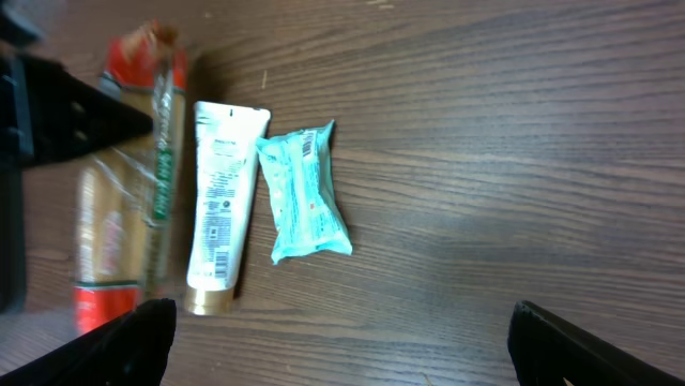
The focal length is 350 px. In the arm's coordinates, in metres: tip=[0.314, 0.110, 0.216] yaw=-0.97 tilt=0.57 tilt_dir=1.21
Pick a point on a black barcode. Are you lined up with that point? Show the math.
Black barcode: at (219, 255)
Going straight down, the gripper lands at: (428, 238)
Error right in the picture ~ -0.192 m
Error up in the picture ~ -0.020 m
Picture right, in the arm's axes = (cos(yaw), sin(yaw)) = (cos(-0.97), sin(-0.97)) = (0.565, -0.825)
Picture up, in the arm's axes = (-sin(yaw), cos(yaw)) = (0.825, 0.565)
Move = error right * picture right + error up * picture up = -0.192 * (0.565, -0.825) + (-0.020) * (0.825, 0.565) = (-0.125, 0.147) m
Target = tip + move = (0.314, 0.110) + (-0.125, 0.147) = (0.189, 0.257) m
Distance to move = sqrt((-0.125)**2 + 0.147**2) = 0.193 m
Lined up (within 0.02 m)? 0.193 >= 0.02, so no
